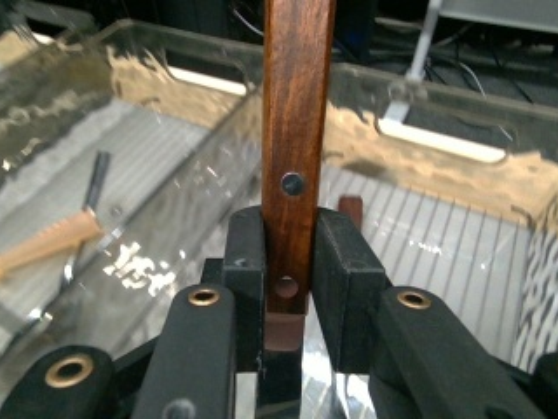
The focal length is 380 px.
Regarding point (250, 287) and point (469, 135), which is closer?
point (250, 287)

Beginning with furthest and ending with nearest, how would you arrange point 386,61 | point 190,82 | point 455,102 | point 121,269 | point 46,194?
point 386,61, point 190,82, point 46,194, point 455,102, point 121,269

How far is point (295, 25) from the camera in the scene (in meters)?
0.077

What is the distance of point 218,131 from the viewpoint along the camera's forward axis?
0.217 meters

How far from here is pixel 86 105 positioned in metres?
0.333

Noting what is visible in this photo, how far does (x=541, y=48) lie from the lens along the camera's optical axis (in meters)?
1.599

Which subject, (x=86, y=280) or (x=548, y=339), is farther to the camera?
(x=548, y=339)

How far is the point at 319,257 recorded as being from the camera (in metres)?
0.087

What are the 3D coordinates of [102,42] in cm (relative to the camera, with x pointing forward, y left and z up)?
(31.4, 15.3, 14.4)

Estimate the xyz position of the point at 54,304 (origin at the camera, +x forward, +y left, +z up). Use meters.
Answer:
(0.147, 0.091, -0.039)

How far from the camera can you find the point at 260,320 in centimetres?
7.3

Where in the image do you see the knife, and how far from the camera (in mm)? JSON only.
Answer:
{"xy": [297, 103], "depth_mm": 80}

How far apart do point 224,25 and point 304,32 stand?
1.238 metres

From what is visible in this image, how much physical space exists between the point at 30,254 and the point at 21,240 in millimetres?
33

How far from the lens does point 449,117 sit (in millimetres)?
245

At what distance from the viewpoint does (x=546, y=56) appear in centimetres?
156.7

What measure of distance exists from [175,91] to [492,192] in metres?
0.261

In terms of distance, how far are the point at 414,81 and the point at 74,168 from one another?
0.865 ft
